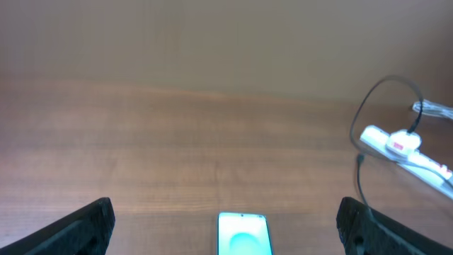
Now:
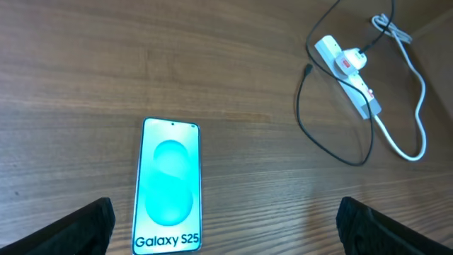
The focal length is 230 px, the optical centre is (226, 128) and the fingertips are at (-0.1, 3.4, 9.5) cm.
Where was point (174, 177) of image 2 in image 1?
out of view
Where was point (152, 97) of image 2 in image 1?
[222, 198]
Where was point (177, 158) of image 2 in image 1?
[250, 249]
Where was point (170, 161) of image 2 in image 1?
[244, 251]
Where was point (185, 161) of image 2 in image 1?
[258, 251]
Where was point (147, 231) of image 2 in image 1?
out of view
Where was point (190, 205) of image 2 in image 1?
out of view
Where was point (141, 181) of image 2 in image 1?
out of view
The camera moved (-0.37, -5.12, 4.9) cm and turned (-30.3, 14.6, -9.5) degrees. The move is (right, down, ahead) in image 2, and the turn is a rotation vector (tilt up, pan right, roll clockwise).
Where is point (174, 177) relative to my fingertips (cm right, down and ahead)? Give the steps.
Same point in image 1: out of view, so can't triangulate
Depth ≈ 25.5 cm
Right of the camera ≈ -5.9 cm
Down from the camera ≈ 5.5 cm
Offset = (right, down, depth) - fingertips = (-5.9, 5.5, 25.5) - (-0.1, 3.4, 9.5) = (-5.8, 2.1, 16.0) cm
If I closed now, would that point be between the fingertips? no
